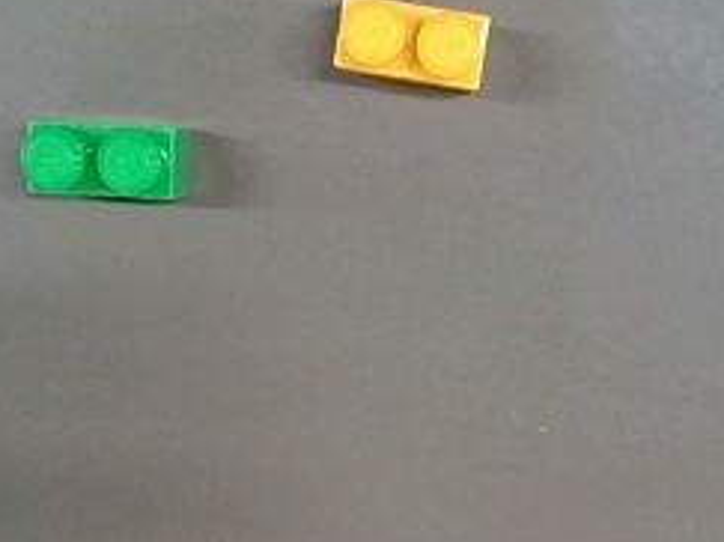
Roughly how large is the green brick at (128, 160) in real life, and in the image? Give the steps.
Physical size ≈ 6.9 cm
Opposite edges: (21, 155), (188, 164)
Apparent size = √((188 − 21)² + (164 − 155)²) = 167 px
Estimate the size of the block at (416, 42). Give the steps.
Physical size ≈ 6.1 cm
Opposite edges: (337, 29), (484, 54)
Apparent size = √((484 − 337)² + (54 − 29)²) = 149 px
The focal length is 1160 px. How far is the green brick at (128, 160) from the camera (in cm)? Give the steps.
Distance = focal length × physical size ÷ apparent size = 1160 × 6.9 ÷ 167 = 47.9 cm
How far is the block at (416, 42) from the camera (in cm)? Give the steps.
Distance = focal length × physical size ÷ apparent size = 1160 × 6.1 ÷ 149 = 47.5 cm
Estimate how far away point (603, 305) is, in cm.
53.7
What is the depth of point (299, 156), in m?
0.525
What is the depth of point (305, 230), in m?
0.531
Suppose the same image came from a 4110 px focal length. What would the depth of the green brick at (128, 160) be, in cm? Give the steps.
Distance = focal length × physical size ÷ apparent size = 4110 × 6.9 ÷ 167 = 169.8 cm
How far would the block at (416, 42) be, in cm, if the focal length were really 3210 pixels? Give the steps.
Distance = focal length × physical size ÷ apparent size = 3210 × 6.1 ÷ 149 = 131.4 cm
